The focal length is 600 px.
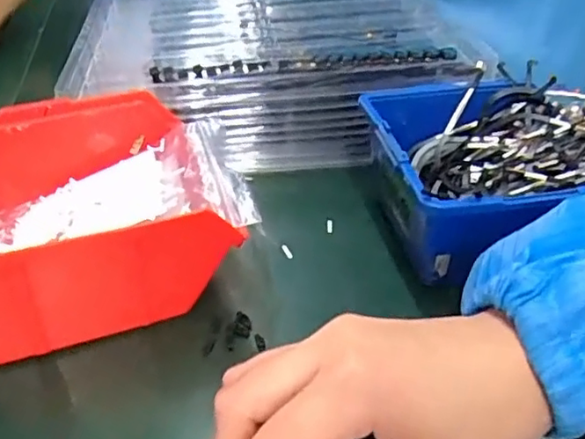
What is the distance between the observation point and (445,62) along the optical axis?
388 millimetres

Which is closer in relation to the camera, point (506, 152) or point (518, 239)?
point (518, 239)

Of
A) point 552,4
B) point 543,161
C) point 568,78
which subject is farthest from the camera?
point 568,78

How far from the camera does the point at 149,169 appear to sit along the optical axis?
1.088ft

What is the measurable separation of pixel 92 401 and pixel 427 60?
0.925ft

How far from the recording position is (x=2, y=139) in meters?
0.32

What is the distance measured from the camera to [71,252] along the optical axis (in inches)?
9.38

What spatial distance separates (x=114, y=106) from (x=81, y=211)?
0.06 metres

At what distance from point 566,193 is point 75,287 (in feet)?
0.71

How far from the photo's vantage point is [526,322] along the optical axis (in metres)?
0.22

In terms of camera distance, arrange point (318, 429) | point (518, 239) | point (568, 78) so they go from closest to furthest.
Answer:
point (318, 429), point (518, 239), point (568, 78)

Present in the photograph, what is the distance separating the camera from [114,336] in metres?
0.28

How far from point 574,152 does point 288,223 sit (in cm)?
15.6

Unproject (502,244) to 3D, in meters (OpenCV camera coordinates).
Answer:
(0.092, 0.011, 0.270)

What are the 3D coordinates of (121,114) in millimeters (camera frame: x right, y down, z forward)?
(-98, -60, 339)

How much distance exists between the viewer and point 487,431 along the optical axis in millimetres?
198

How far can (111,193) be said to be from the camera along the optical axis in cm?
32.3

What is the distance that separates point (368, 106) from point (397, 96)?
0.02m

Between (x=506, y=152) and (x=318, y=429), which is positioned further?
(x=506, y=152)

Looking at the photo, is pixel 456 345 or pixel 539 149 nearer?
pixel 456 345

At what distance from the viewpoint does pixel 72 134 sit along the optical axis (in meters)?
0.33

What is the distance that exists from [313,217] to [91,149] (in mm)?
136

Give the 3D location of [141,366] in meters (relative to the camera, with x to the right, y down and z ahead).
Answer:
(-0.069, 0.067, 0.272)
